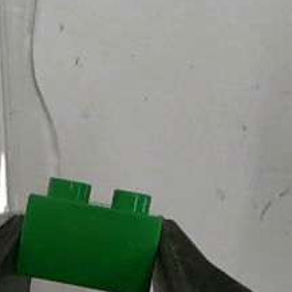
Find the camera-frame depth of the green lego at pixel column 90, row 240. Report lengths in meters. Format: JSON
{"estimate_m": 0.119}
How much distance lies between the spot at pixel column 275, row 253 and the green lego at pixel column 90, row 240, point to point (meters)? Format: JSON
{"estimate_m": 0.266}
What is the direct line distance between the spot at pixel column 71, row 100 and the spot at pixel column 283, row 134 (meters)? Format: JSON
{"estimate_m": 0.165}
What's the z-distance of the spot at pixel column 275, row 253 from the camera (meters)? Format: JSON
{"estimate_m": 0.360}
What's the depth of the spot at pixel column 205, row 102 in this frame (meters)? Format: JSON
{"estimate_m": 0.359}
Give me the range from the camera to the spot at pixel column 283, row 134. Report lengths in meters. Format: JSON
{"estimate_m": 0.389}
